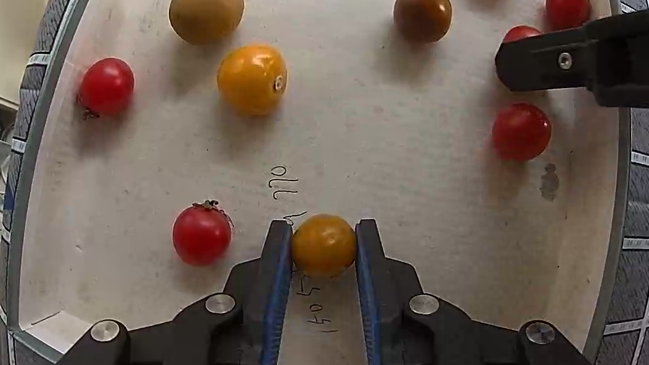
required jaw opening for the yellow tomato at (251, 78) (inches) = 1
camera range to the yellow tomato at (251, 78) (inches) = 5
